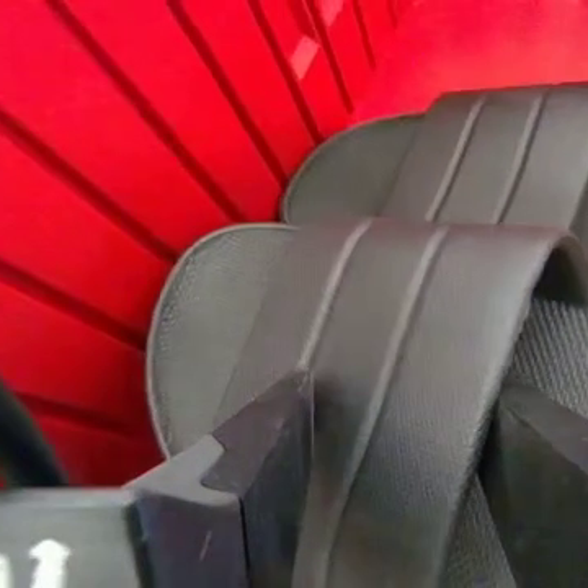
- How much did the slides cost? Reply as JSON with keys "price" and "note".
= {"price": null, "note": "can't tell the price from a photo"}
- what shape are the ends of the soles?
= rounded
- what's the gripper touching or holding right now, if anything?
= looks like the strap of the nearer slide
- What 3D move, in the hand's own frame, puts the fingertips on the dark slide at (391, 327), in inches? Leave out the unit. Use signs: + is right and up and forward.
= [-0.1, +0.6, +0.0]
